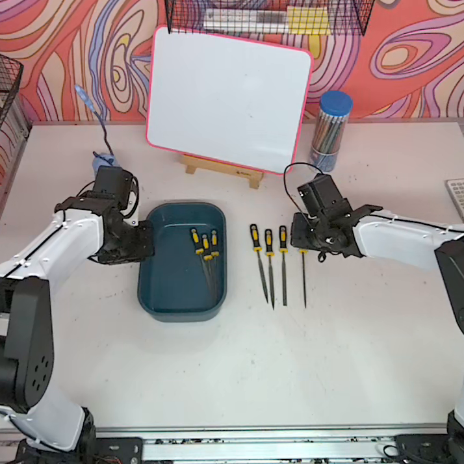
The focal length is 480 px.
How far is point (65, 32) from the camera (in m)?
1.065
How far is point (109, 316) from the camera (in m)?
0.909
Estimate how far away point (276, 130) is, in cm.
101.5
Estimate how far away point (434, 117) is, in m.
1.263
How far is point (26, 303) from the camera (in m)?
0.462
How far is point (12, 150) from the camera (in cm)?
121.7
